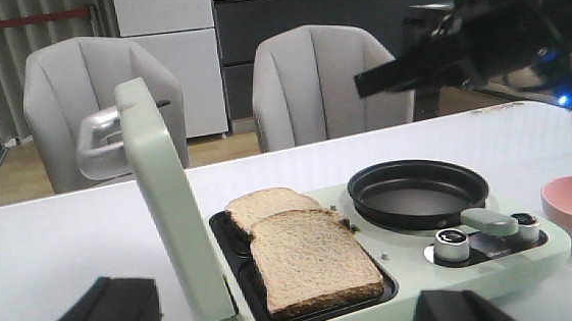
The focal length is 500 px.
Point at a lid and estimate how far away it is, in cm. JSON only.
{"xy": [162, 181], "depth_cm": 32.7}
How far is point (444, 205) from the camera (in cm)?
60.1
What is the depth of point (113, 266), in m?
0.646
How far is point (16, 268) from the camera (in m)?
0.661
